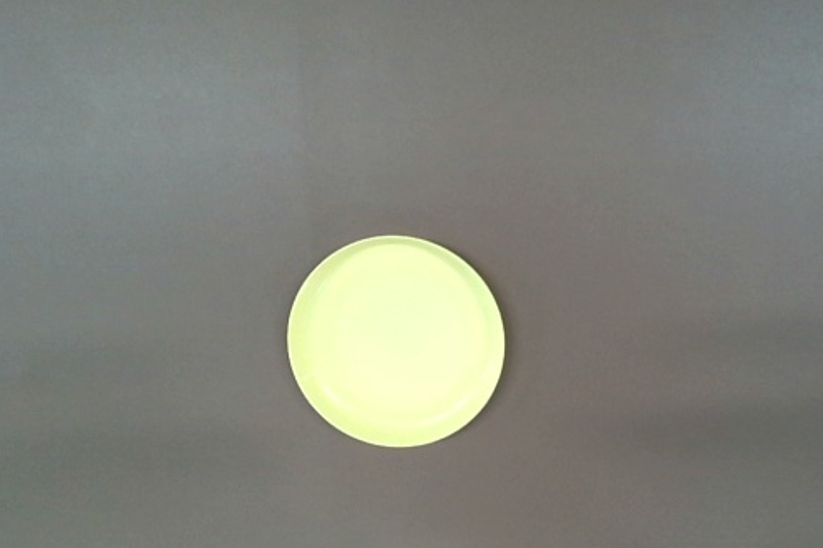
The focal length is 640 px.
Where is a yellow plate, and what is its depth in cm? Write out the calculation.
Location: (395, 331)
Edge pixels: (287, 341), (503, 341)
Apparent size = 503 − 287 = 216 px
Actual size ≈ 18.6 cm
Depth = focal length × actual size / apparent size = 640 × 18.6 / 216 = 55.1 cm
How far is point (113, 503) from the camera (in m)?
0.611
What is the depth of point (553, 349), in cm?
56.4
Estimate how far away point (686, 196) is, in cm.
53.0
